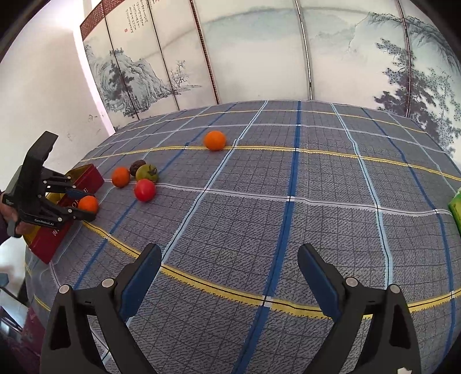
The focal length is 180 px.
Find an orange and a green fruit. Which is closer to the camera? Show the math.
Orange: at (215, 139), depth: about 27.9 cm
Green fruit: at (146, 172), depth: about 23.9 cm
Comparison: 23.9 < 27.9
Closer: green fruit
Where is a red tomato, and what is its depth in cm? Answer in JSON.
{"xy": [144, 187], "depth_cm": 21.6}
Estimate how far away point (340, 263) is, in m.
0.115
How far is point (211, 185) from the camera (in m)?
0.225
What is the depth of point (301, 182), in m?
0.195
